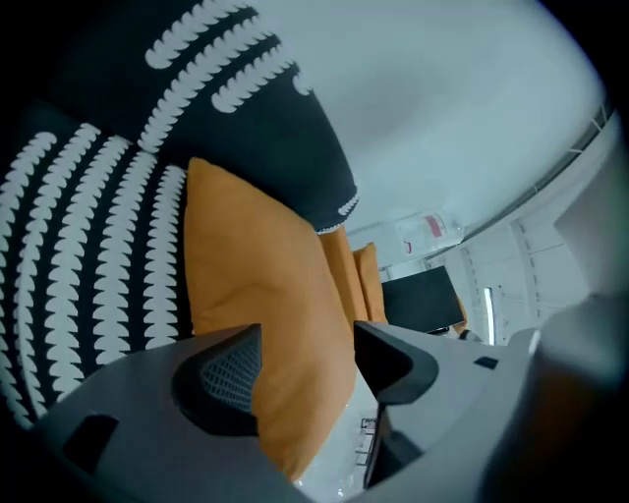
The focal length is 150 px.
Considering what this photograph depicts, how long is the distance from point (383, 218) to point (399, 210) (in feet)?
0.356

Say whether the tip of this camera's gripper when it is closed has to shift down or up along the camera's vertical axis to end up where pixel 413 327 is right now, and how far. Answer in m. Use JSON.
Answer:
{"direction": "down", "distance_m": 0.374}

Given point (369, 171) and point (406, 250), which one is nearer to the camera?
point (369, 171)

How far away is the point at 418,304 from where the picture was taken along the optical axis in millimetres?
735

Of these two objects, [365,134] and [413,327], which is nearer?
[365,134]

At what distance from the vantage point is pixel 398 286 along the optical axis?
82.6cm

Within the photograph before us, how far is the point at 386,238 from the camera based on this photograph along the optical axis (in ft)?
2.994

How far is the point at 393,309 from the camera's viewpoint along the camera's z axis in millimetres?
798

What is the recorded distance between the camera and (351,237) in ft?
3.316

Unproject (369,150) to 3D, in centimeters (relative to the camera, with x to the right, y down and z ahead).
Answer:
(18.8, -33.4, 41.3)

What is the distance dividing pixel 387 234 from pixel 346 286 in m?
0.562

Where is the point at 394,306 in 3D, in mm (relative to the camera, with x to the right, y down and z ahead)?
(502, 323, 803)

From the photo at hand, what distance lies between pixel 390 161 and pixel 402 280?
0.679m

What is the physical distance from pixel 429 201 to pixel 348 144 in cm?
73.1

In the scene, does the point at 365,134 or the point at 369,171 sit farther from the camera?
the point at 369,171

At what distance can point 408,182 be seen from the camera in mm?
597

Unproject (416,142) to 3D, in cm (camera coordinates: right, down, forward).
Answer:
(36.7, -38.5, 38.7)

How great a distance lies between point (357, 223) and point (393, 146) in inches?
20.13

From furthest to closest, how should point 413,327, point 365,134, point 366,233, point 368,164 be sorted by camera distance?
point 366,233 → point 413,327 → point 368,164 → point 365,134

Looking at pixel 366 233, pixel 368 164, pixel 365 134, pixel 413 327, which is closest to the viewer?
pixel 365 134

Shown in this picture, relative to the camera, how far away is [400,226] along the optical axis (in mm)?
918

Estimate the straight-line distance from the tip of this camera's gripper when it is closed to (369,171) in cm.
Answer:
57.7

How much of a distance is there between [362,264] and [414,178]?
482 millimetres

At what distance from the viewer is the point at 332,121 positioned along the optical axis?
0.308 metres

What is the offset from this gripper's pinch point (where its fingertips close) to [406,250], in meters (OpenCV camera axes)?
(0.607, -0.071, 0.759)

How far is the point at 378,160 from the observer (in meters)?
0.458
